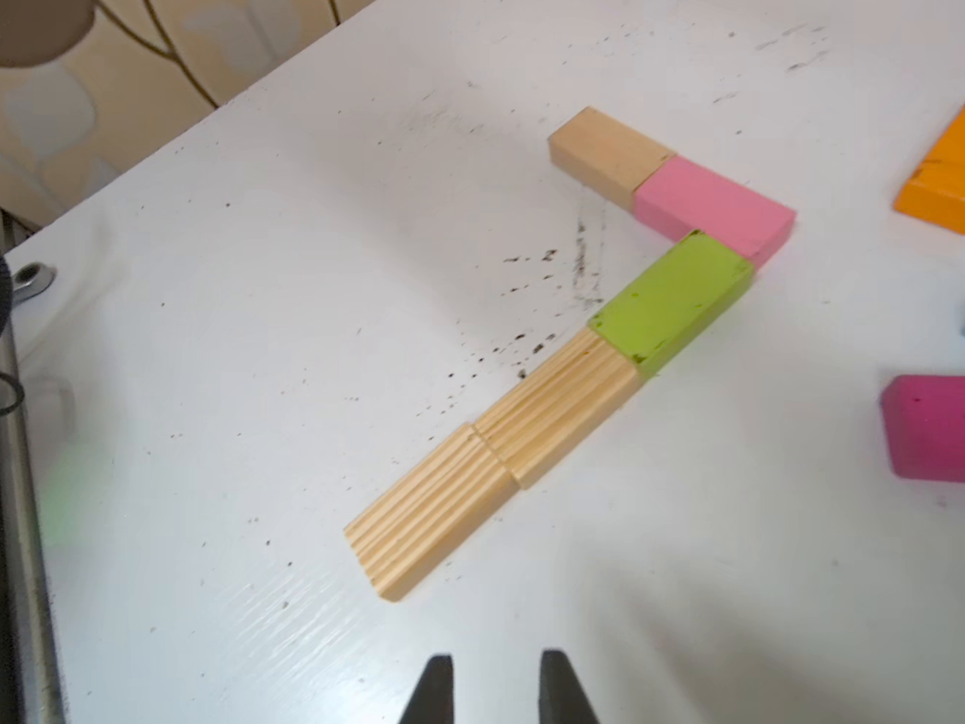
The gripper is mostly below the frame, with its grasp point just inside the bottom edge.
up/down move to align with the orange block located at x=960, y=180 (tool frame): Up 0.08 m
the wooden block located at x=540, y=421 offset from the fingertips along pointing direction: 0.10 m
TCP lateral offset to the wooden block located at x=540, y=421: Right 0.02 m
